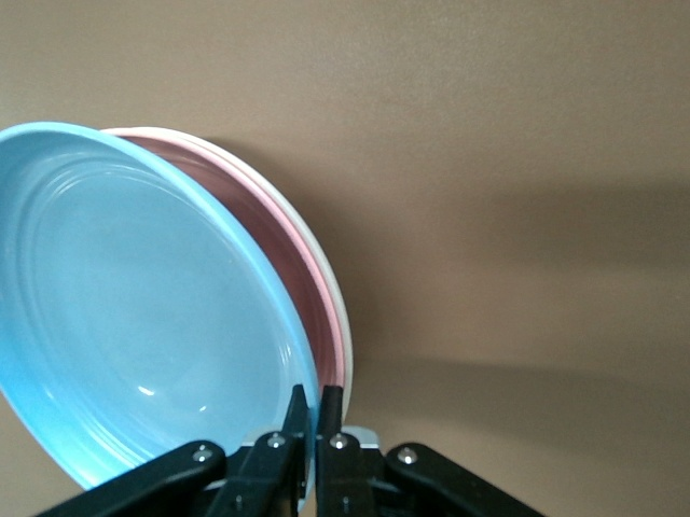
what is distance of the beige plate located at (325, 270) to the camera
=> 14.8 cm
what is distance of pixel (247, 473) to the camera
=> 10.2 cm
what is distance of pixel (438, 375) to the camera
=> 19.1 cm
what is distance of pixel (301, 29) to the camera
=> 17.2 cm
what is distance of pixel (454, 105) to the camera
=> 15.8 cm
what is distance of pixel (135, 453) to the camera
=> 20.2 cm
